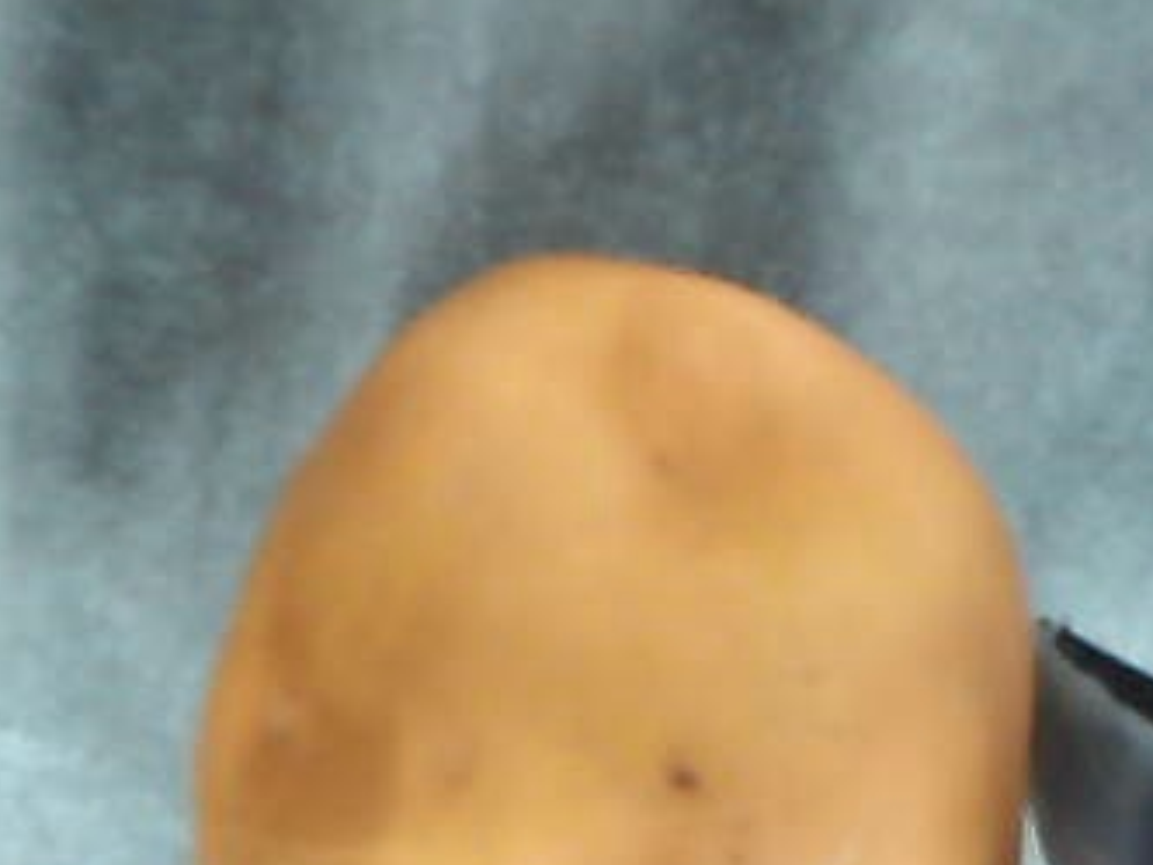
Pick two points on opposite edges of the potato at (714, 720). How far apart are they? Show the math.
Actual size ≈ 6.0 cm
Endpoints: (206, 720), (1029, 720)
Apparent size = 1029 - 206 = 823 px
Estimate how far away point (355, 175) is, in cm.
14.7
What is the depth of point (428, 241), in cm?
14.8
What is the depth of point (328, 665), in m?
0.107
